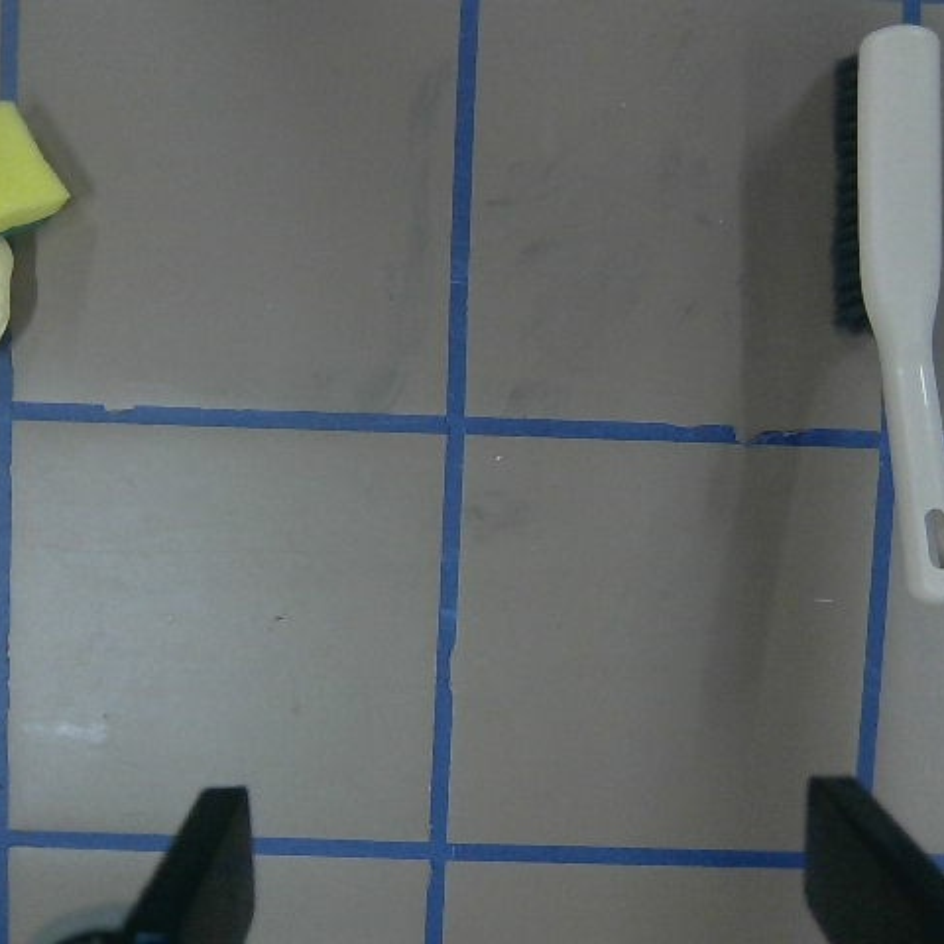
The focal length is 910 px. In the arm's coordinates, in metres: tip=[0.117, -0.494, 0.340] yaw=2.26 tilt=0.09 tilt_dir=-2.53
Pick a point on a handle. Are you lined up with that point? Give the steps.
Handle: pixel (913, 417)
Going straight down, the gripper lands at: (477, 575)
Gap right in the picture ≈ 0.214 m
Gap up in the picture ≈ 0.080 m
Picture right, in the arm's axes = (cos(yaw), sin(yaw)) = (cos(2.26), sin(2.26)) = (-0.636, 0.772)
Picture up, in the arm's axes = (-sin(yaw), cos(yaw)) = (-0.772, -0.636)
Move = gap right × picture right + gap up × picture up = 0.214 × (-0.636, 0.772) + 0.080 × (-0.772, -0.636) = (-0.198, 0.114) m
Target = tip + move = (0.117, -0.494) + (-0.198, 0.114) = (-0.081, -0.380) m
Distance to move = √((-0.198)² + 0.114²) = 0.228 m
Lined up (within 0.02 m)? 0.228 ≥ 0.02, so no
